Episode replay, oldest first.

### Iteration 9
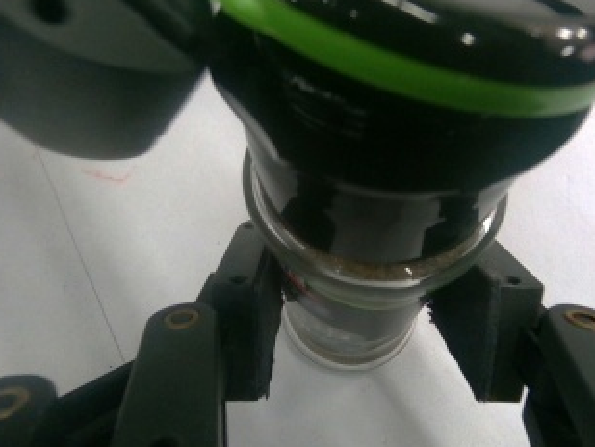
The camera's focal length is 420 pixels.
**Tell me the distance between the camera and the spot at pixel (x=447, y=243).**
0.060 m

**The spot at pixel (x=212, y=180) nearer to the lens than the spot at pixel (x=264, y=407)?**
nope

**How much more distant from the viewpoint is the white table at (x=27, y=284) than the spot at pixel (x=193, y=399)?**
0.094 m

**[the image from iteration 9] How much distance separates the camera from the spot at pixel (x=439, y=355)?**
0.127 m


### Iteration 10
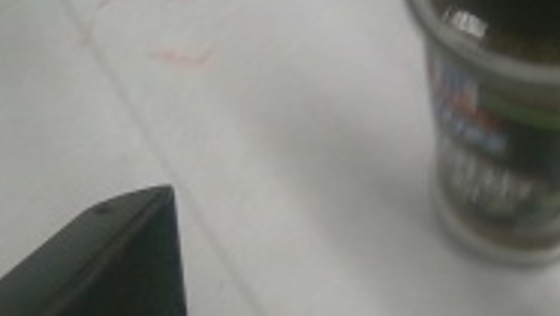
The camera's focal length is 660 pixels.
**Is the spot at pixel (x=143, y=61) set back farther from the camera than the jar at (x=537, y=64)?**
yep

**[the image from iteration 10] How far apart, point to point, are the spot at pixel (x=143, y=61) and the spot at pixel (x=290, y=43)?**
0.044 m


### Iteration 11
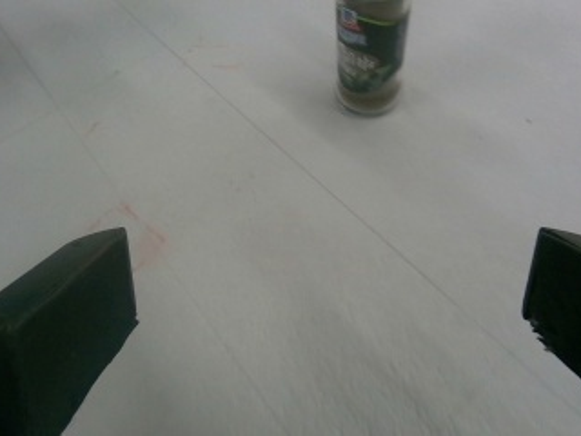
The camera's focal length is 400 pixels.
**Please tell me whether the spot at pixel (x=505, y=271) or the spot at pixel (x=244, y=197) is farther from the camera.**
the spot at pixel (x=244, y=197)

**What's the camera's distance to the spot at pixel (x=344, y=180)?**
0.222 m

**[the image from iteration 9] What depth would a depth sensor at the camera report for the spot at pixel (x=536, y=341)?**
0.067 m

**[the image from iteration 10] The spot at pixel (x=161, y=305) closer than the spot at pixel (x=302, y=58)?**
yep

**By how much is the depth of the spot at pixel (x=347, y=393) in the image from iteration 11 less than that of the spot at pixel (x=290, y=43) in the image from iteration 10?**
0.026 m

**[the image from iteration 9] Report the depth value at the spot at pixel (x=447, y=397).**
0.121 m

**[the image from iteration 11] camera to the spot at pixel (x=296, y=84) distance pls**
0.266 m

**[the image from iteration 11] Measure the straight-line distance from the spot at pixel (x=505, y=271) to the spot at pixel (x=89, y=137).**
0.260 m

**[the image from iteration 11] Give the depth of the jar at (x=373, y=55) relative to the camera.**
0.201 m

